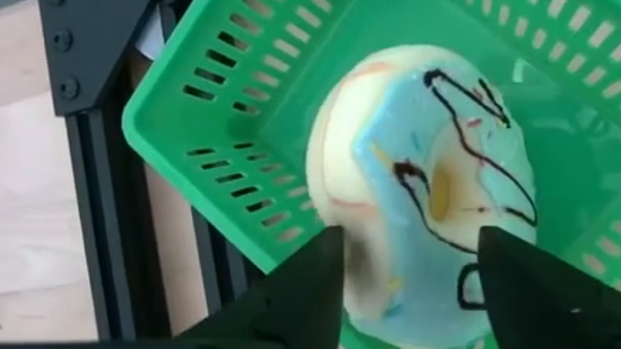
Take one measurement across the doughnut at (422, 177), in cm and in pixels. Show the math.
Real span ≈ 7.6 cm
Edge pixels: (381, 52), (471, 340)
Span in pixels = √((471 − 381)² + (340 − 52)²) = 302 px
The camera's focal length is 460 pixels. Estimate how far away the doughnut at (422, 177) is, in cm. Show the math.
Distance from the camera = focal length × real span / span in pixels = 460 × 7.6 / 302 = 11.6 cm
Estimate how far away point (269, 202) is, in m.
0.158
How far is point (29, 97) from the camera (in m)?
0.219
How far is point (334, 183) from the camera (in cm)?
10.9
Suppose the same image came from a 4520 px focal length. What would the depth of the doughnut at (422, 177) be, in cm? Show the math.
Distance from the camera = focal length × real span / span in pixels = 4520 × 7.6 / 302 = 113.7 cm
